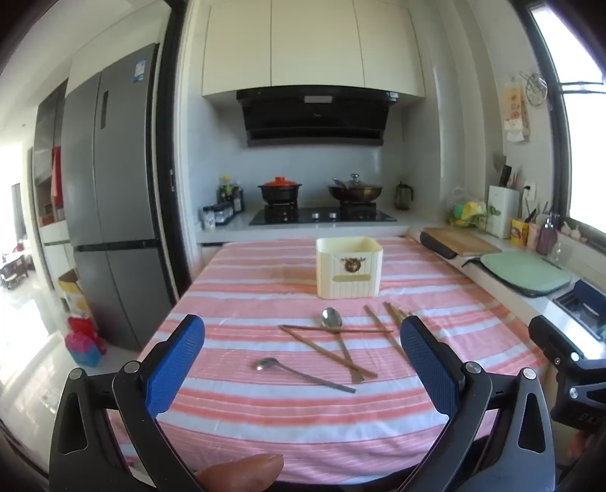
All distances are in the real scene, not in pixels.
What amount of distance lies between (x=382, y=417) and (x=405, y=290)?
0.402m

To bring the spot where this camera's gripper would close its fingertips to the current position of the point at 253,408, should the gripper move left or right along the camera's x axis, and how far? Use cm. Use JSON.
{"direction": "left", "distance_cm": 6.9}

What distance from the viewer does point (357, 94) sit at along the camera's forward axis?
1.018m

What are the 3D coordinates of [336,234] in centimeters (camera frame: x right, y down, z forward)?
(15.8, -7.4, 104.4)

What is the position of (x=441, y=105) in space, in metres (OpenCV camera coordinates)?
(0.754, -0.782, 0.911)

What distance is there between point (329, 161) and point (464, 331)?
4.389ft

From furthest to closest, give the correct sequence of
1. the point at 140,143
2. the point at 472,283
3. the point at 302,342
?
the point at 140,143 > the point at 472,283 > the point at 302,342

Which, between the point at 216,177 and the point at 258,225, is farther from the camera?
the point at 216,177

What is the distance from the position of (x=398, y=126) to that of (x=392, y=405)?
167.9 cm

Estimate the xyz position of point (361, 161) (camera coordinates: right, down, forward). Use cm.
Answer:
(41.3, -60.9, 148.0)

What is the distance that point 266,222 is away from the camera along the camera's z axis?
115.1 centimetres

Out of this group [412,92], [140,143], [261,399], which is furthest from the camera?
[412,92]

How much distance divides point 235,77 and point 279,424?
138.6cm

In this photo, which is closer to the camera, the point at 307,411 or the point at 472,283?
the point at 307,411

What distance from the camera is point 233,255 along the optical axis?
885 millimetres

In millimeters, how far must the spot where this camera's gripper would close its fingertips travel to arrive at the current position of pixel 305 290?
497

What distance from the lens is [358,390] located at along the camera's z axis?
0.309 metres

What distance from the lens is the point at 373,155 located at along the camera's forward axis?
1.466 meters

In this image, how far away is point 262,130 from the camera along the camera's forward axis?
1.284 metres

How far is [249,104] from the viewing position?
1.109 metres

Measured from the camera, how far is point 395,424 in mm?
236

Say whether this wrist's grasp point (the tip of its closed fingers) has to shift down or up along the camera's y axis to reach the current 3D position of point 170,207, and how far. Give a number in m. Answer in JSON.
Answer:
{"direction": "up", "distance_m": 0.223}

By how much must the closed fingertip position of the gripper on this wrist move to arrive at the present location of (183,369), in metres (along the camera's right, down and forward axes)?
(-0.052, 0.018, -0.047)

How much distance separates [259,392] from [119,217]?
1.126 metres

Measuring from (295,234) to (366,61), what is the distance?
3.421ft

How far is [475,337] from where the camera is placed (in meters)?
0.372

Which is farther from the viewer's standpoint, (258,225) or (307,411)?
(258,225)
